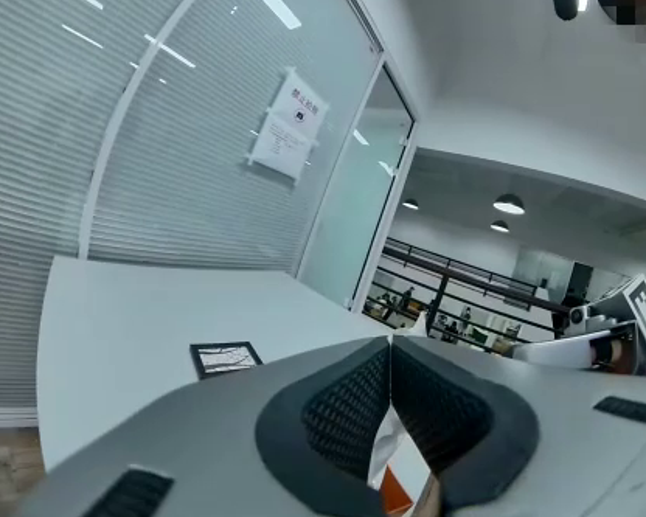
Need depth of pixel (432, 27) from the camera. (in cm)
143.5 centimetres

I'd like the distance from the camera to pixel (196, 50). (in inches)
24.8 inches

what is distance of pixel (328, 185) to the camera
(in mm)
1424 millimetres

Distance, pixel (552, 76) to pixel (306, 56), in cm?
261.6 centimetres

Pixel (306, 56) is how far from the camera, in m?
0.925 metres

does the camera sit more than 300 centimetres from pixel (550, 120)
no

